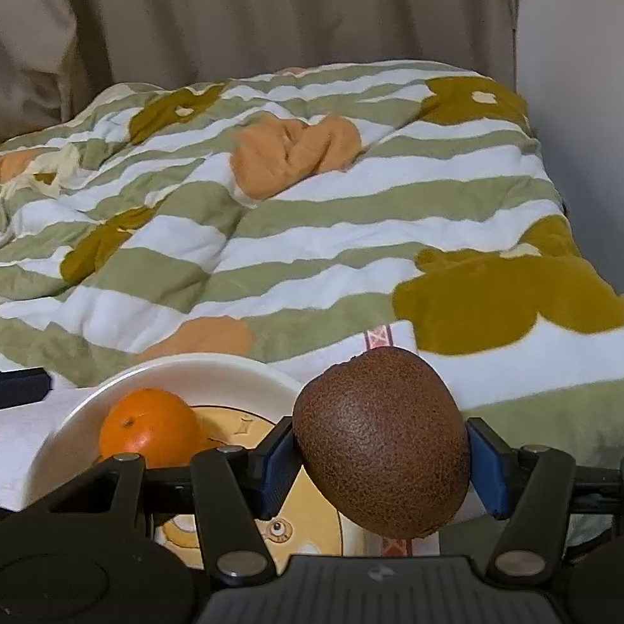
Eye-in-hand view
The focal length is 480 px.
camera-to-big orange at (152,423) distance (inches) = 8
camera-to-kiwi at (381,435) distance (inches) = 5
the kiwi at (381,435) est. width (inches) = 2
